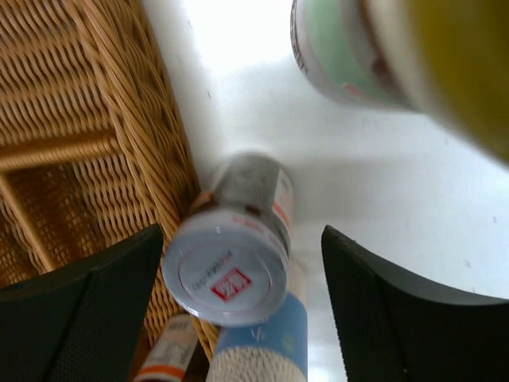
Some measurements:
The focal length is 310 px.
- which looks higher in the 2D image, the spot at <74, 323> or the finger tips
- The finger tips.
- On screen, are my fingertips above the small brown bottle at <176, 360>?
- Yes.
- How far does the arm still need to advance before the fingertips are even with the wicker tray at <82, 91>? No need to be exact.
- Roughly 10 cm.
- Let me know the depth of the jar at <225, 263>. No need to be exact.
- Roughly 14 cm.
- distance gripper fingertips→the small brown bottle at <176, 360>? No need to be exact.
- Roughly 15 cm.
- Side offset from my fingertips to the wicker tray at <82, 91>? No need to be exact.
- Left: 11 cm.
